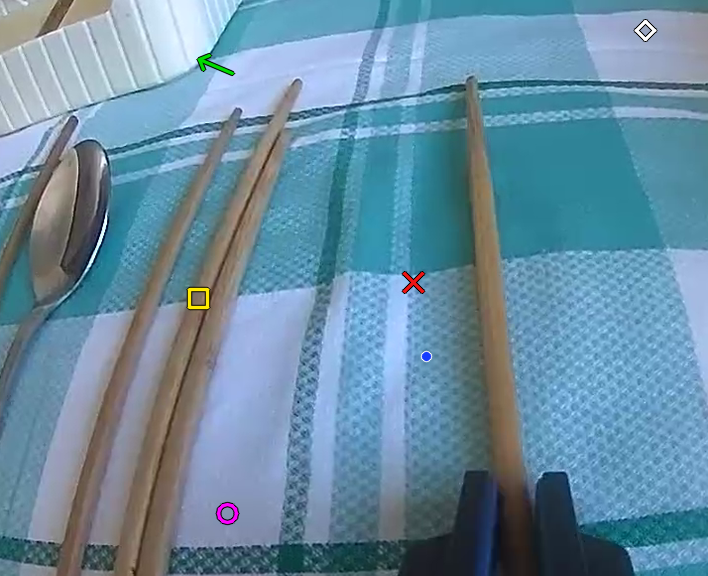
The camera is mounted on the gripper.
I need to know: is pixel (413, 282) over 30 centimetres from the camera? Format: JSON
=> {"answer": false}
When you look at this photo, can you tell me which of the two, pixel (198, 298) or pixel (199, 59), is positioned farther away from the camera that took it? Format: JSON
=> {"answer": "pixel (199, 59)"}
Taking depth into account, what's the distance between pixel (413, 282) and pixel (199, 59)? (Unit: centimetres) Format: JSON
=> {"answer_cm": 20}
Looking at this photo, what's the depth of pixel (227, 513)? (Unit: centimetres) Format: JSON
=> {"answer_cm": 13}
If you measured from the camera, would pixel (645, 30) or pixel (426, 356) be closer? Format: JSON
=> {"answer": "pixel (426, 356)"}
